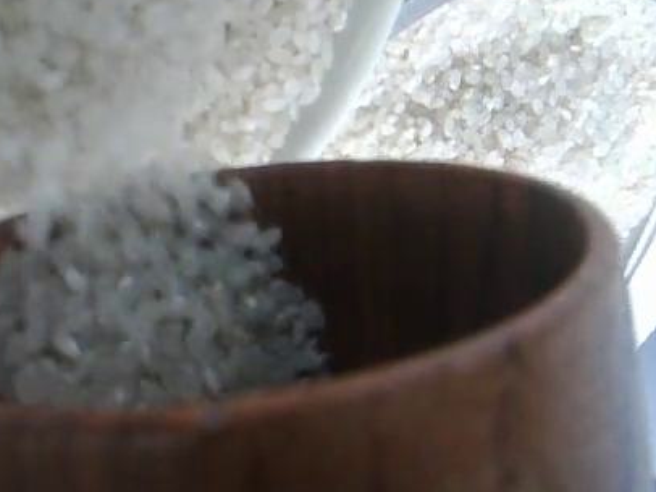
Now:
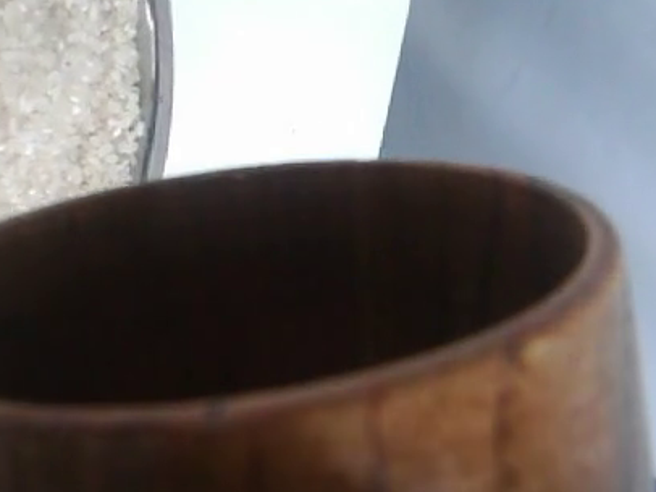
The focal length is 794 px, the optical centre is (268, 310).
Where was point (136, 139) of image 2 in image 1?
hidden
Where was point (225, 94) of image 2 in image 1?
hidden
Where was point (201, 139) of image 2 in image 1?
hidden
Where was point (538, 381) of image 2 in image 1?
moved
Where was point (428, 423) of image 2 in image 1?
moved
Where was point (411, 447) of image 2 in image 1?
moved
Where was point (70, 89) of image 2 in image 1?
hidden
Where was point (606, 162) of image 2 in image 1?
out of view
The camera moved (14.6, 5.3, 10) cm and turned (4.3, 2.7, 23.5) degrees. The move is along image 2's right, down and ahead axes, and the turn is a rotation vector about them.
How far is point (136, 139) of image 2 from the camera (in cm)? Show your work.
Same point in image 1: hidden, so can't triangulate
Depth by eye ~ 24.0 cm
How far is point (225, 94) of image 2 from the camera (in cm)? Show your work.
Same point in image 1: hidden, so can't triangulate
Depth by eye ~ 31.2 cm
